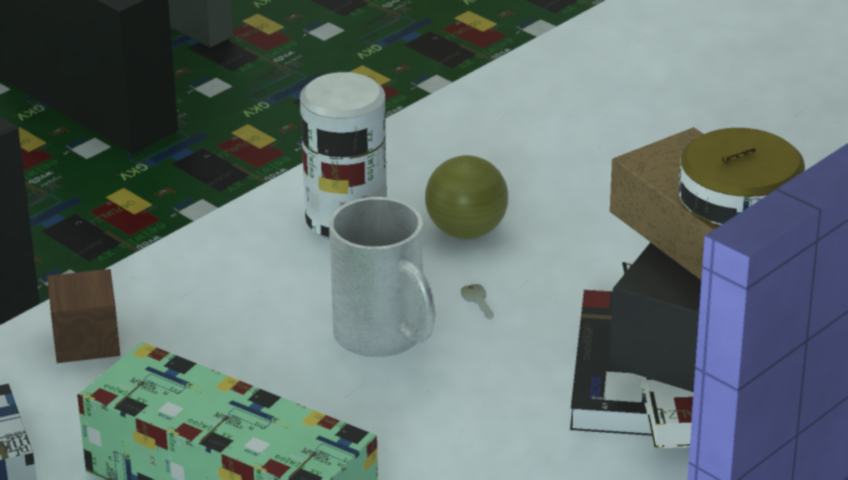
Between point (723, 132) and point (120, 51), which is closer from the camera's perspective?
point (723, 132)

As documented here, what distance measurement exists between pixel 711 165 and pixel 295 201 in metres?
0.440

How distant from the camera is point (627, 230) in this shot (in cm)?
191.5

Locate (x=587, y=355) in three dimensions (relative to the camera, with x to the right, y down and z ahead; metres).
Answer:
(0.119, 0.084, 1.745)

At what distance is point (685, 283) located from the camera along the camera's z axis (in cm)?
166.1

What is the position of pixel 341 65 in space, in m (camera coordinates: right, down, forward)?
(-0.138, -0.292, 4.003)

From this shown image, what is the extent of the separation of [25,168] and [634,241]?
2010mm

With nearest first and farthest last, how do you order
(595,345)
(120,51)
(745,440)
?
1. (745,440)
2. (595,345)
3. (120,51)

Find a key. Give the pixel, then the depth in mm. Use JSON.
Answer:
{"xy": [477, 297], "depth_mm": 1835}

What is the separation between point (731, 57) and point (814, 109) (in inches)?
4.32

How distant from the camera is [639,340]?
1671 millimetres

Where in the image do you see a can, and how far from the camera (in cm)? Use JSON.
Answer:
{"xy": [341, 144], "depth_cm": 184.8}

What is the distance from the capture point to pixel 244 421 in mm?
1605

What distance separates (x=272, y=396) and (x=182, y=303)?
233 millimetres

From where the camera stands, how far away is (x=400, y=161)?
2.002 meters

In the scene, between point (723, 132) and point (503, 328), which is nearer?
point (723, 132)

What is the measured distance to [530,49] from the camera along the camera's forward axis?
2.156 meters

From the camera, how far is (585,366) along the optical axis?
5.689 ft

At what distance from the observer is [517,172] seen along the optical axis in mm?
1987
